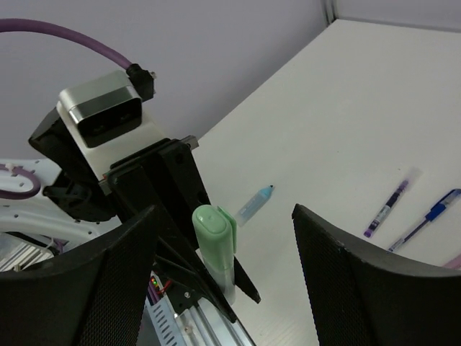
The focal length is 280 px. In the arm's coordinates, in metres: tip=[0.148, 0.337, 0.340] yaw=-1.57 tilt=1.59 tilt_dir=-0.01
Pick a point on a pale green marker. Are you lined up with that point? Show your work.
Pale green marker: at (215, 226)
Going straight down, the gripper lands at: (330, 337)
Offset right in the picture ≈ -0.001 m
Offset up in the picture ≈ -0.012 m, ignoring height (the point only appears above the landing spot because of the viewpoint)
Picture right, in the arm's axes = (cos(yaw), sin(yaw)) = (cos(-1.57), sin(-1.57)) = (0.001, -1.000)
Picture up, in the arm's axes = (-sin(yaw), cos(yaw)) = (1.000, 0.001)
Move = offset right × picture right + offset up × picture up = -0.001 × (0.001, -1.000) + (-0.012) × (1.000, 0.001) = (-0.012, 0.001) m
New position = tip + move = (0.148, 0.337) + (-0.012, 0.001) = (0.136, 0.338) m
Distance to move = √((-0.012)² + 0.001²) = 0.012 m
Lined up (within 0.02 m)? 0.012 < 0.02, so yes
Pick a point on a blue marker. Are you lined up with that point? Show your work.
Blue marker: at (263, 194)
Going straight down, the gripper lands at: (330, 337)
Offset right in the picture ≈ -0.065 m
Offset up in the picture ≈ 0.249 m
Picture right, in the arm's axes = (cos(yaw), sin(yaw)) = (cos(-1.57), sin(-1.57)) = (0.001, -1.000)
Picture up, in the arm's axes = (-sin(yaw), cos(yaw)) = (1.000, 0.001)
Move = offset right × picture right + offset up × picture up = -0.065 × (0.001, -1.000) + 0.249 × (1.000, 0.001) = (0.249, 0.065) m
New position = tip + move = (0.148, 0.337) + (0.249, 0.065) = (0.397, 0.402) m
Distance to move = √(0.249² + 0.065²) = 0.257 m
Lined up (within 0.02 m)? 0.257 ≥ 0.02, so no
